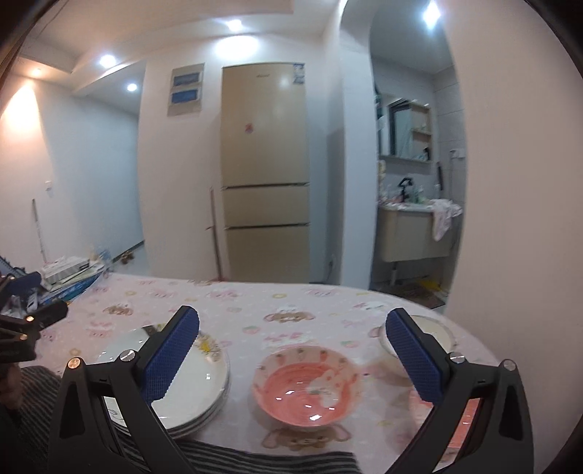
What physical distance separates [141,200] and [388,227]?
2.073m

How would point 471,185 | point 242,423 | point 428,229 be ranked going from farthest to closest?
point 428,229 > point 471,185 > point 242,423

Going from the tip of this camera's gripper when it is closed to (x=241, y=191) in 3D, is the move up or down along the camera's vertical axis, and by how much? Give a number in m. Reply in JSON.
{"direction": "up", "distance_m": 0.341}

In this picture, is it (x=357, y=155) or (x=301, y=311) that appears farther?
(x=357, y=155)

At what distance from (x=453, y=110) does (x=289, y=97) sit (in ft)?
5.375

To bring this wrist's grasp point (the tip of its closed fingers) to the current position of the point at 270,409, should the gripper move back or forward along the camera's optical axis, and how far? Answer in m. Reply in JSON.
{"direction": "forward", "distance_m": 0.078}

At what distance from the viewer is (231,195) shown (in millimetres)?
1276

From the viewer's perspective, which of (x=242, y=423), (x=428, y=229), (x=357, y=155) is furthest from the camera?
(x=428, y=229)

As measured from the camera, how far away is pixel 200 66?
1394mm

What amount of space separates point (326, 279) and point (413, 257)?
2.547 feet

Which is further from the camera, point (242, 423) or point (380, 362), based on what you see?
point (380, 362)

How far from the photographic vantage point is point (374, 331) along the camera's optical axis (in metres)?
0.374

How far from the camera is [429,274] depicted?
212.4cm

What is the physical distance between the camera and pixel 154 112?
146.8 cm

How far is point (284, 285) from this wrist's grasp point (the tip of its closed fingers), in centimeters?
44.8

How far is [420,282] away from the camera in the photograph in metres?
2.049

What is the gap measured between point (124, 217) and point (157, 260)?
1839 mm

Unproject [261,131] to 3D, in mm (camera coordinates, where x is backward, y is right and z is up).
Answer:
(-1188, -167, 653)

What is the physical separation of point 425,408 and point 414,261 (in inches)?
86.16

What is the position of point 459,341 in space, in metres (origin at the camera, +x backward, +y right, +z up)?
(-0.300, 0.315, -0.182)

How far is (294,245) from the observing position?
138.9cm

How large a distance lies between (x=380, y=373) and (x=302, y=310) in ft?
0.729

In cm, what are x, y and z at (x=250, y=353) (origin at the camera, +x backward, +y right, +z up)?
(-32.7, -6.5, -17.8)

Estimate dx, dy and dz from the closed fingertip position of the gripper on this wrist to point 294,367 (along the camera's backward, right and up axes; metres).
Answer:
(-0.130, 0.004, -0.124)

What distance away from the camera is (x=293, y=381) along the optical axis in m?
0.255

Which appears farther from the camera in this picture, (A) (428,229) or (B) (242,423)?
(A) (428,229)

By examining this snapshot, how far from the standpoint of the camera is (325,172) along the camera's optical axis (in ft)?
5.883
